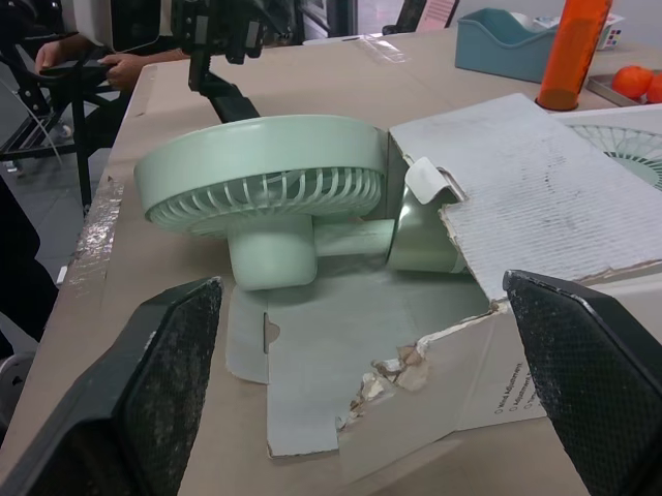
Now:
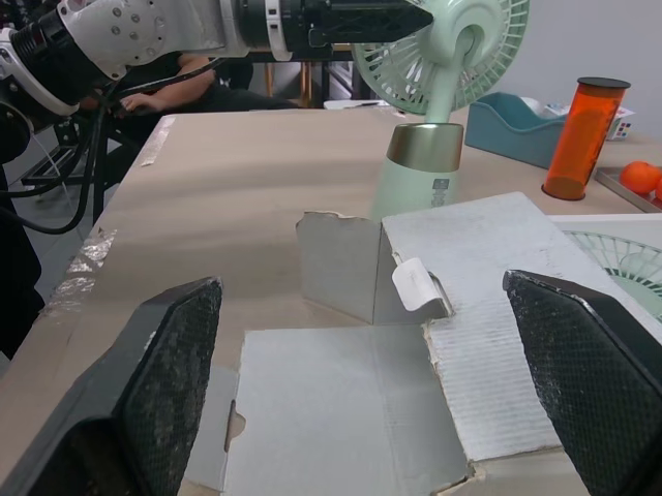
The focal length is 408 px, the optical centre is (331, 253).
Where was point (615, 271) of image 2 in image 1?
[613, 153]
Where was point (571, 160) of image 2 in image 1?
[563, 69]
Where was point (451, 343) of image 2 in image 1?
[466, 221]
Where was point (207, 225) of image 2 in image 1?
hidden
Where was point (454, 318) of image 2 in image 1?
[467, 202]
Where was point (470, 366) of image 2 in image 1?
[486, 237]
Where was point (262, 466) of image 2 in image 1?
[301, 360]
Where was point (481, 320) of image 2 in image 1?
[492, 201]
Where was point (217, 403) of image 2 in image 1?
[251, 315]
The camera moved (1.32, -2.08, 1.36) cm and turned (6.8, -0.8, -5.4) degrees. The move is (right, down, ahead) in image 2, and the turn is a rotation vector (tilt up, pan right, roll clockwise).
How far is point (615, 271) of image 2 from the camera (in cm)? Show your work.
Match in image 1: (613, 153)
Lens distortion: small
Corrected for the turn = (613, 153) rotated by (-6.8, 0.8, 5.4) degrees = (622, 229)
Parallax in y = 229 − 271 = -42 px
Pixels from centre = 229 − 253 = -24 px
Depth = (focal length × move down − pixels from centre × move ahead) ÷ parallax = (408 × (-2.08) − (-24) × 1.36) ÷ (-42) = (-848.64 − (-32.64)) ÷ (-42) = -816 ÷ (-42) = 19.4 cm
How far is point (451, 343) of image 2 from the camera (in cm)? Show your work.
Match in image 1: (466, 221)
Lens distortion: small
Corrected for the turn = (466, 221) rotated by (-6.8, 0.8, 5.4) degrees = (472, 283)
Parallax in y = 283 − 343 = -60 px
Pixels from centre = 283 − 253 = 30 px
Depth = (focal length × move down − pixels from centre × move ahead) ÷ parallax = (408 × (-2.08) − 30 × 1.36) ÷ (-60) = (-848.64 − 40.8) ÷ (-60) = -889.44 ÷ (-60) = 14.8 cm
